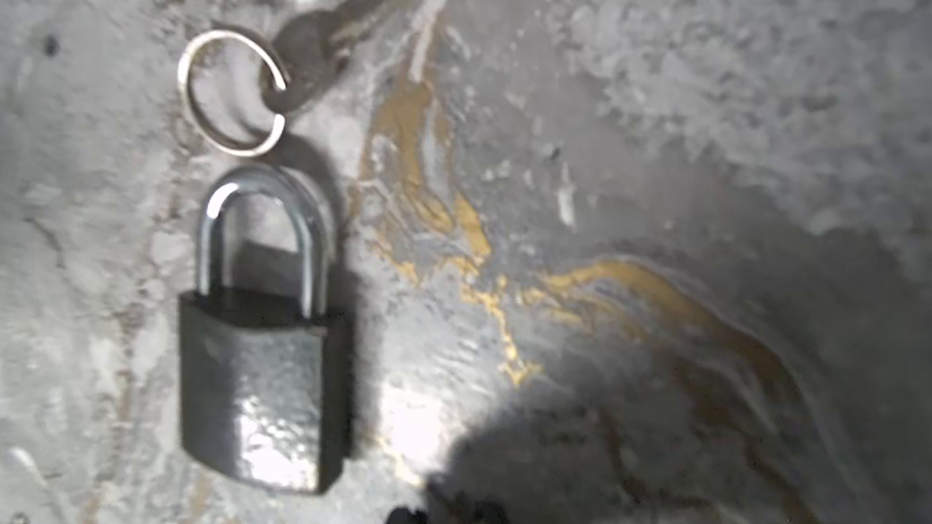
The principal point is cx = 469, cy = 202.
Using a camera-centered coordinate system with x right, y down, z forward, where is the padlock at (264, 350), in cm?
Answer:
-3.0, 2.4, 9.9
Relative to the camera, where is the key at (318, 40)? Axes are x right, y down, z forward; units are cm.
Answer:
-2.2, -2.5, 10.2
